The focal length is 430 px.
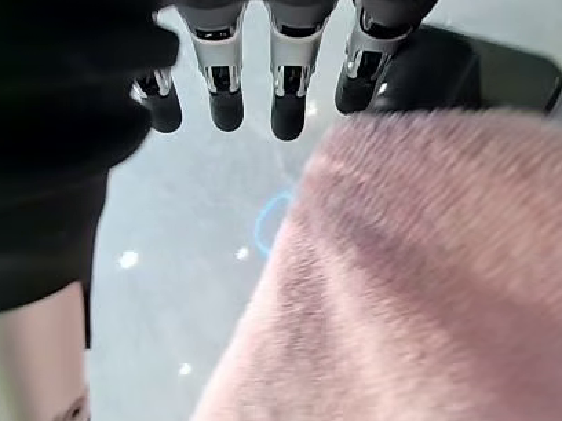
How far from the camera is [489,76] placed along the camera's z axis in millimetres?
211

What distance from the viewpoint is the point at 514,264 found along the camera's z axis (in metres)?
0.132

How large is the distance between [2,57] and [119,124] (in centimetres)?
1.7

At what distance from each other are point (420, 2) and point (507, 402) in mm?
112

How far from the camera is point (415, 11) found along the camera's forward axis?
121 mm

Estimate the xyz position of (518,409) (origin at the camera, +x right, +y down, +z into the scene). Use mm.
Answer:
(67, 56, 125)

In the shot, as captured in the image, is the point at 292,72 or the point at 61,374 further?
the point at 292,72

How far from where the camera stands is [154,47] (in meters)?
0.061

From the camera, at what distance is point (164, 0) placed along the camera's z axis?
61 mm

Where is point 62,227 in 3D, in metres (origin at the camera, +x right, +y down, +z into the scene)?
(-0.030, 0.002, 0.059)

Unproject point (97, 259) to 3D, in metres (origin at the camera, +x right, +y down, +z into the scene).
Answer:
(-0.147, 0.039, 0.338)

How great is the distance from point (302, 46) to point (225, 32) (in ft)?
0.082

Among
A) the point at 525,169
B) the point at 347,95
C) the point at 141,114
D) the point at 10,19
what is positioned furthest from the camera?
the point at 347,95

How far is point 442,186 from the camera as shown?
0.134 meters

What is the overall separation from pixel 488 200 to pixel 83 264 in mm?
115

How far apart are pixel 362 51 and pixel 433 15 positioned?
11.0cm

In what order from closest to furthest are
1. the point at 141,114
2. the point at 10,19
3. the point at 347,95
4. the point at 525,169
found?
the point at 10,19 < the point at 141,114 < the point at 525,169 < the point at 347,95

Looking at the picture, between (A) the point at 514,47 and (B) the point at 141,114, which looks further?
(A) the point at 514,47

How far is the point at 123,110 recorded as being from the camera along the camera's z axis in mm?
61

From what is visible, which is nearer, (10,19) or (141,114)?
(10,19)

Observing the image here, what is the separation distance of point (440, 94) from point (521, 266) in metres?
0.085

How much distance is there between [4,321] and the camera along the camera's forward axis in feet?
0.189

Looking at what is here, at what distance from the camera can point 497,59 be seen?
211 millimetres
